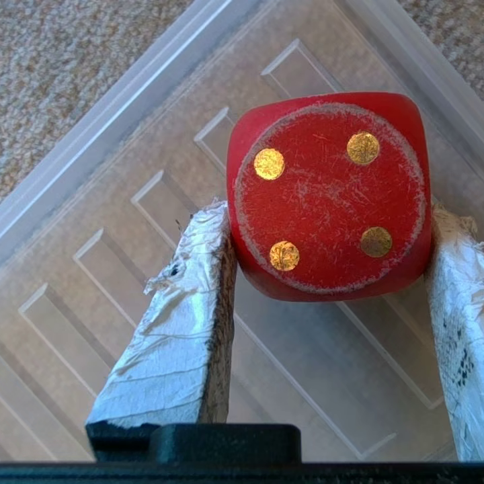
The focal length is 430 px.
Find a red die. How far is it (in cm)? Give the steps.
Pixel: (327, 194)
Edges: (321, 94), (337, 300)
Apparent size = √((337 - 321)² + (300 - 94)²) = 207 px
True size ≈ 5.5 cm
Distance = focal length × true size / apparent size = 430 × 5.5 / 207 = 11.4 cm
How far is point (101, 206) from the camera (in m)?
0.166
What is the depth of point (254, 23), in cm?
15.3
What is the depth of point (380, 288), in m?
0.117
